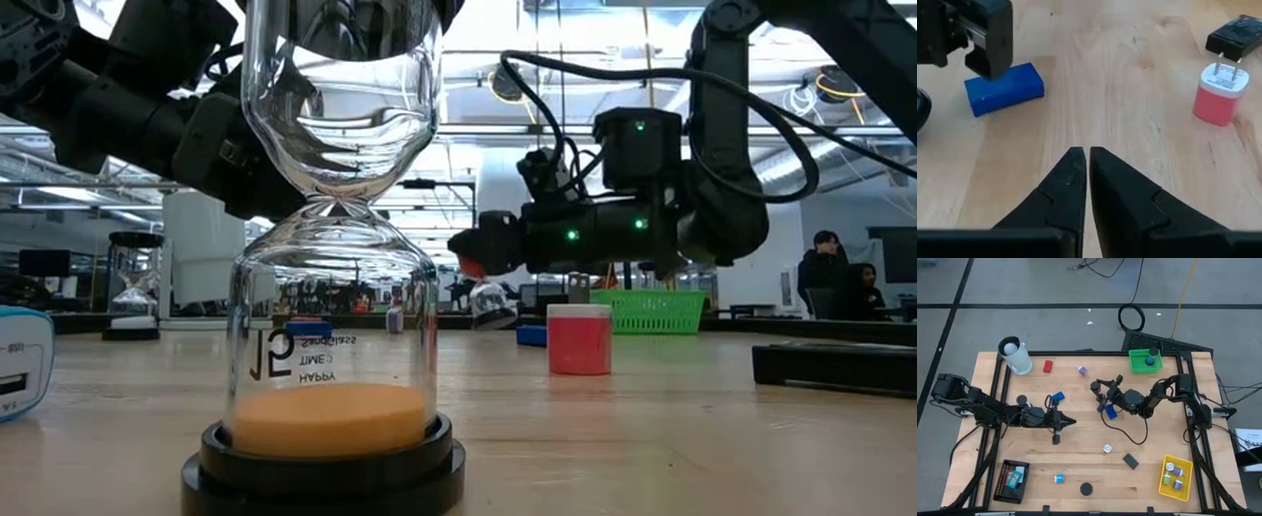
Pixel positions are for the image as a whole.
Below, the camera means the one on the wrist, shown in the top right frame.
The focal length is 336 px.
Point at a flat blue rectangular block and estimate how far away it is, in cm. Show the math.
Position in the image: (1004, 88)
Edges: (967, 99), (1042, 76)
Size in pixels = √((1042 - 967)² + (99 - 76)²) = 78 px
Actual size ≈ 6.3 cm
Distance from the camera = focal length × actual size / size in pixels = 336 × 6.3 / 78 = 27.1 cm
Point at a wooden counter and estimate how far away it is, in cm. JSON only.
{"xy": [1134, 96], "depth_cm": 28.0}
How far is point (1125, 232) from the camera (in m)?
0.07
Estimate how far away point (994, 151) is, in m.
0.24
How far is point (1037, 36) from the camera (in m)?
0.37
